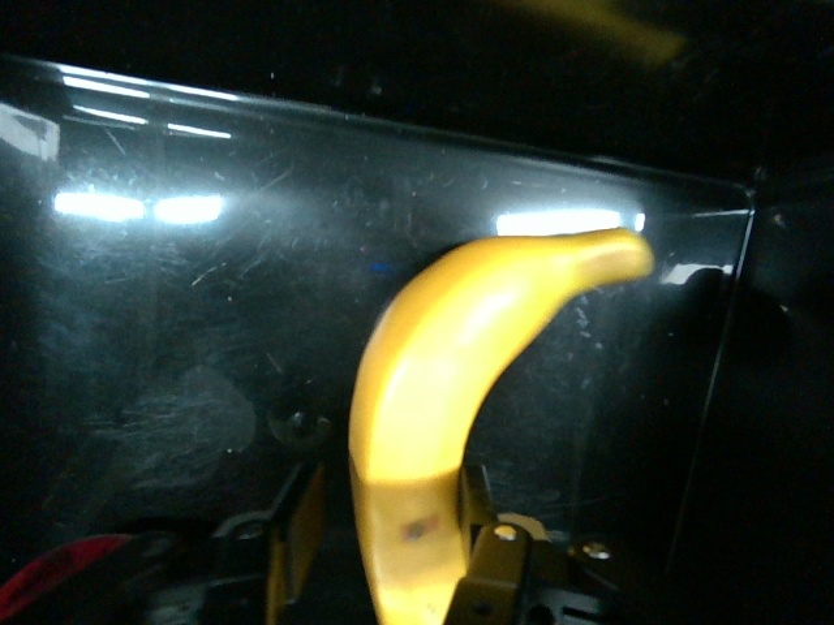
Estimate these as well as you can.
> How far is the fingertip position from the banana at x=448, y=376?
approximately 2.1 inches
